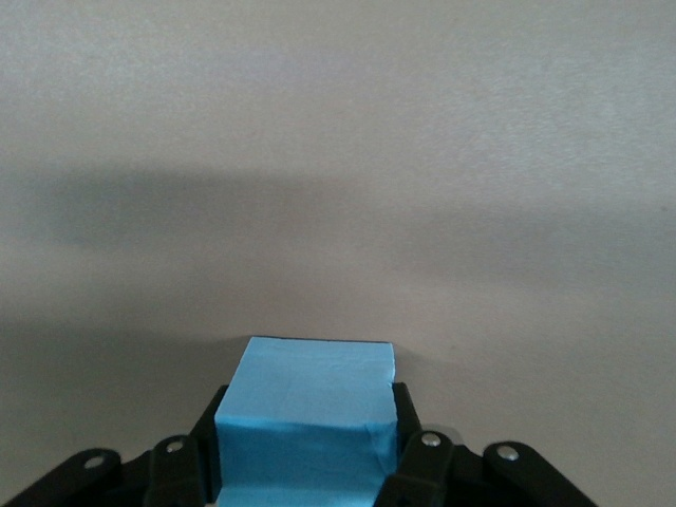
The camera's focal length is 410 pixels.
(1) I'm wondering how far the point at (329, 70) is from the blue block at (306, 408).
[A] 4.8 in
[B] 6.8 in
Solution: A
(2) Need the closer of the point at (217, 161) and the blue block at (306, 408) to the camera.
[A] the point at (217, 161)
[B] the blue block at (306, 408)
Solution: B
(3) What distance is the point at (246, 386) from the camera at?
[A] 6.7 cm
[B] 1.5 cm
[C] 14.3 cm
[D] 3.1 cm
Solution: C
